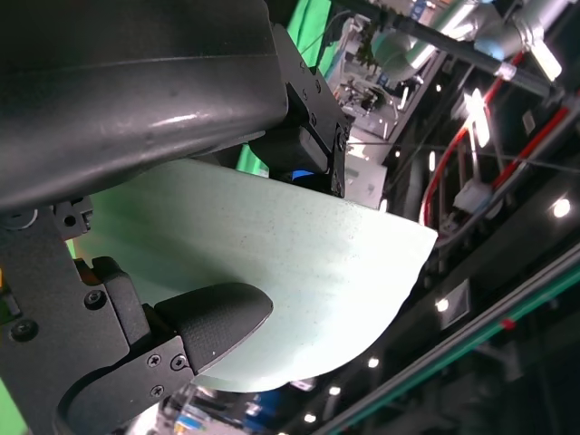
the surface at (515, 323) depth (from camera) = 3.297m
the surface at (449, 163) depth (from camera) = 5.191m
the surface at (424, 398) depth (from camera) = 4.074m
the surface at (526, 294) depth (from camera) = 2.991m
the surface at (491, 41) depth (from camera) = 1.282m
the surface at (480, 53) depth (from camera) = 0.629m
